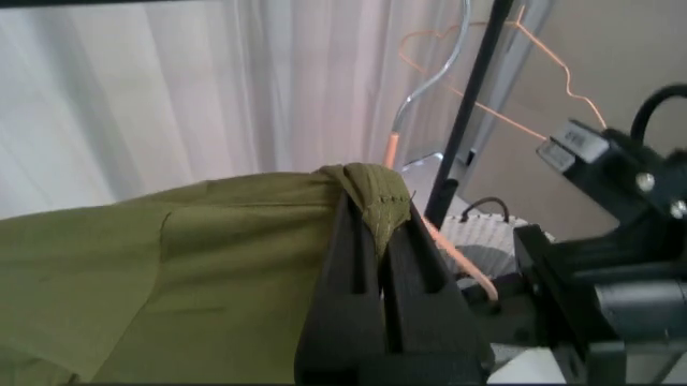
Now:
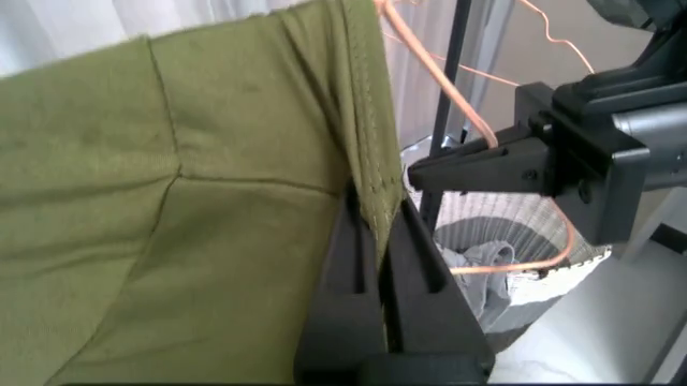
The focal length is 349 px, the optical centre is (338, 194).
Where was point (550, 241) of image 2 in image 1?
hidden
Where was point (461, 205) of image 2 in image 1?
[458, 232]
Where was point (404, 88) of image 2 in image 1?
[417, 105]
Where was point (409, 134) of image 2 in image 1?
[416, 149]
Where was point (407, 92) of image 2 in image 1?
[420, 109]
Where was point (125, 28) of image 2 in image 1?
[148, 17]
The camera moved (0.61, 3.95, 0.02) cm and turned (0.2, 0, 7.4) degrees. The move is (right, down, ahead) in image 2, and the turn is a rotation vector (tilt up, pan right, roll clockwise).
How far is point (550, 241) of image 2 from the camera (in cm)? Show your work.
In image 1: hidden, so can't triangulate
Depth by eye ~ 102.4 cm
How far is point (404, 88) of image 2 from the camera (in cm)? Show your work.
In image 1: (417, 105)
Lens distortion: small
With the camera's turn undone = (417, 105) rotated by (-0.2, 0, -7.4) degrees = (405, 97)
Parallax in y = 97 - 88 = 9 px, too small to triangulate
Depth by eye ~ 167.1 cm
